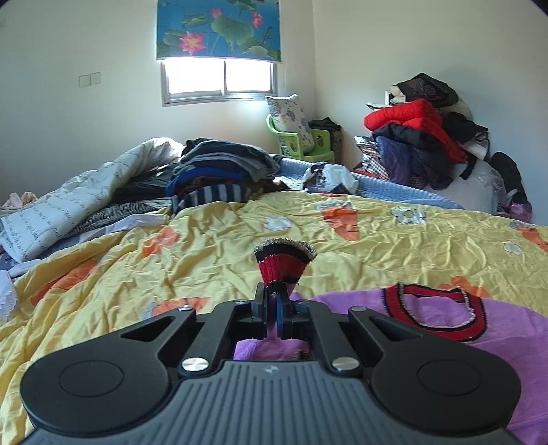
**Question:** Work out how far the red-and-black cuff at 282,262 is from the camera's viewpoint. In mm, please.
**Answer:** 143 mm

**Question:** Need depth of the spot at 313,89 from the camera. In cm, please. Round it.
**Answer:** 256 cm

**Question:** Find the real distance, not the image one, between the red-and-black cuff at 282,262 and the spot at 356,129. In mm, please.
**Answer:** 2579 mm

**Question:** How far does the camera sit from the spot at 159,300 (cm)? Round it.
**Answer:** 34 cm

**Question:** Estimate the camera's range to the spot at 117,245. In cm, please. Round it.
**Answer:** 53 cm

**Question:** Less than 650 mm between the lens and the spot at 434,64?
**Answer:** Nope

